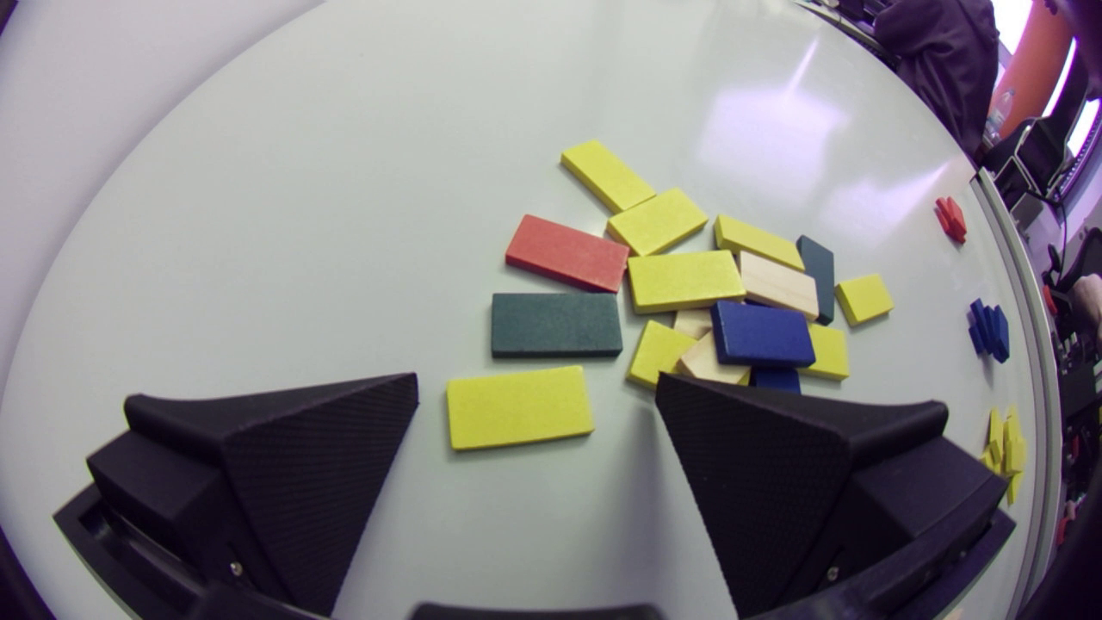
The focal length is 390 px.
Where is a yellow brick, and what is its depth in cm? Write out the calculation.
Position in the image: (518, 407)
Opposite edges: (448, 416), (587, 400)
Size in the image = sqrt((587 - 448)^2 + (416 - 400)^2) = 140 px
Physical size ≈ 4.1 cm
Depth = focal length * physical size / size in the image = 390 * 4.1 / 140 = 11.4 cm
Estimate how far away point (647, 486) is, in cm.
10.3
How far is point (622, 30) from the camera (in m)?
0.266
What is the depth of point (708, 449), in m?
0.079
